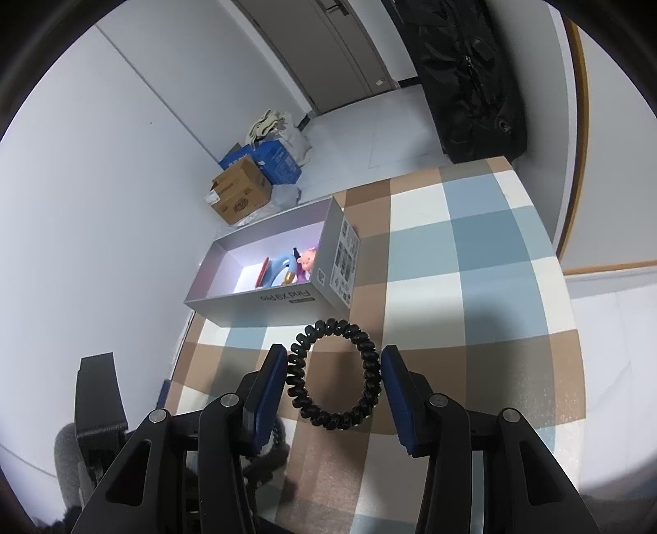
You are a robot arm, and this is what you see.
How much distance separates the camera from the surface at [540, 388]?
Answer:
11.0 centimetres
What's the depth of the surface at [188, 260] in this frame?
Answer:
103.2 centimetres
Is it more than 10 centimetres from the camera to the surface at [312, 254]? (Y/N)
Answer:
Y
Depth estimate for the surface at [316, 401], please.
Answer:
18.4 centimetres
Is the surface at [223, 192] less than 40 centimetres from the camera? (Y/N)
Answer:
N
